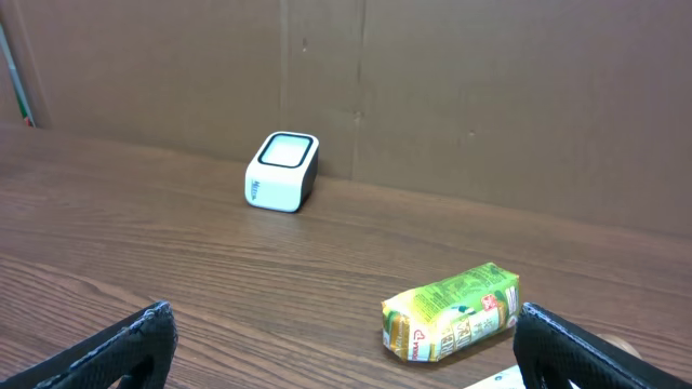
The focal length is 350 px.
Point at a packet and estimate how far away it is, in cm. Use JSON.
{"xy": [450, 312], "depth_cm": 29.6}
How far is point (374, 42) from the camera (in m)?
0.557
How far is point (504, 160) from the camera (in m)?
0.568
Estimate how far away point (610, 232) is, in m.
0.533
